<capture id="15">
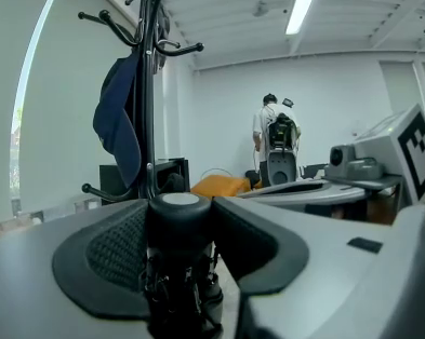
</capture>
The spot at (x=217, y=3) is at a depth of 4 ft.
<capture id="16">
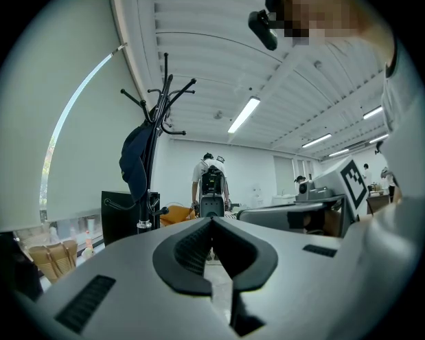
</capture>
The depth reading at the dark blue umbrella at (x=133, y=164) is 1 ft.
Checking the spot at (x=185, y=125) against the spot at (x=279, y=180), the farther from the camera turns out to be the spot at (x=279, y=180).
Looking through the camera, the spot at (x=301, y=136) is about 9 ft away.
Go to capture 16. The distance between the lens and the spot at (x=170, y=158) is 10 ft.
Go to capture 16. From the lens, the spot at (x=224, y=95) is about 6 ft away.
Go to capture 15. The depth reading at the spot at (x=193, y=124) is 9 ft.
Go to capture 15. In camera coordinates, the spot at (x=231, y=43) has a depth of 7 ft.
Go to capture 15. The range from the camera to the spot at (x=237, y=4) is 4 ft.
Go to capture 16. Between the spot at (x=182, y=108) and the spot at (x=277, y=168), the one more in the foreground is the spot at (x=182, y=108).
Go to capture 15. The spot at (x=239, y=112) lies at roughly 9 ft from the camera.
